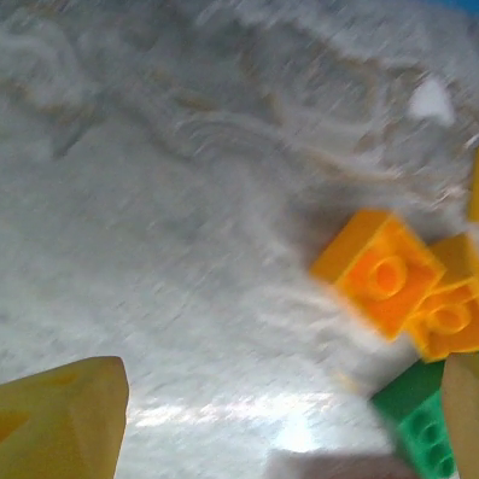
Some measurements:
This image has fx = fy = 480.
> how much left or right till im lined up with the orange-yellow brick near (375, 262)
3.0 cm right
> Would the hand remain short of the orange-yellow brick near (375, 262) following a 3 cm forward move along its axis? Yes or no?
yes
